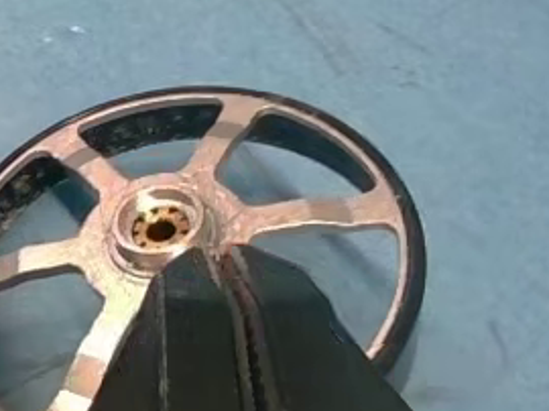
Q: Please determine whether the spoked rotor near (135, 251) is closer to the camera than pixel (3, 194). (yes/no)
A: yes
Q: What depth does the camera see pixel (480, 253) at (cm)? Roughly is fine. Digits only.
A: 18
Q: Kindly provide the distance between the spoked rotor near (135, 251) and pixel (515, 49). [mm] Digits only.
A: 146
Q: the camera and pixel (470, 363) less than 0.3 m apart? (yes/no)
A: yes
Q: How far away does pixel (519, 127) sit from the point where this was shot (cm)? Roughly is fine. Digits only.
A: 21
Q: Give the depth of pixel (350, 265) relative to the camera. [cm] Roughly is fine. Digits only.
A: 17
